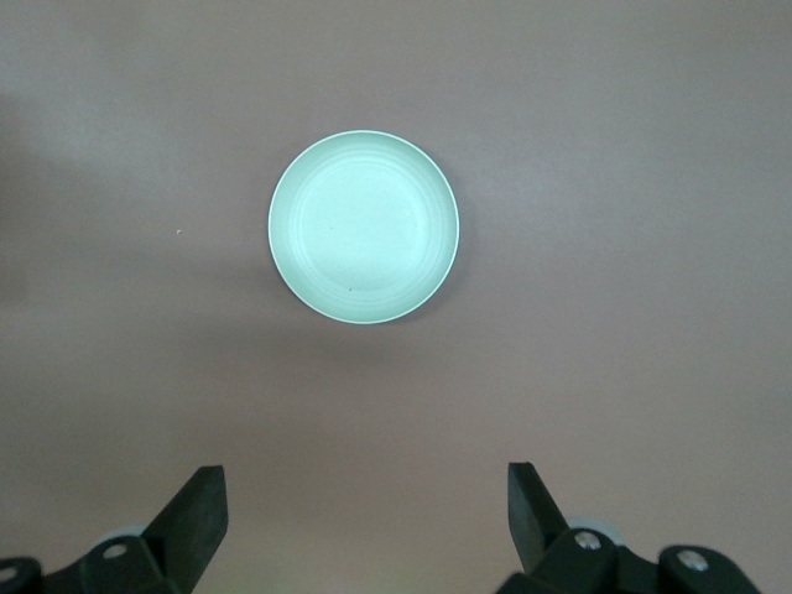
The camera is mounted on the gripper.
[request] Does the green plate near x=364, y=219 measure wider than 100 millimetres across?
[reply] Yes
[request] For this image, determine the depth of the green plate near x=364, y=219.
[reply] 580 millimetres
